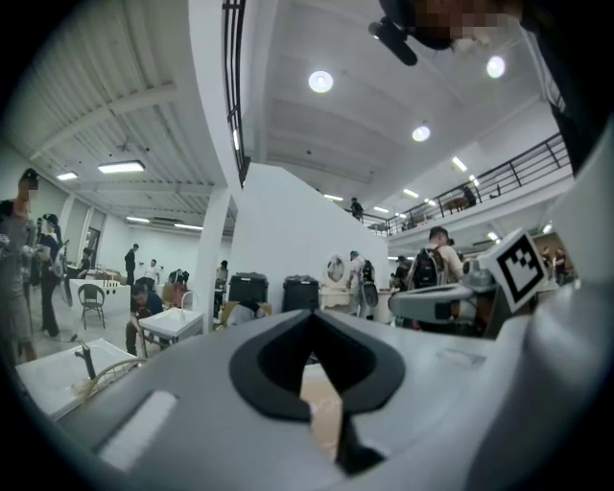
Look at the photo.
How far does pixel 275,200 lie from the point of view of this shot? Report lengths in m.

3.14

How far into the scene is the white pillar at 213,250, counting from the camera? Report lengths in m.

1.75

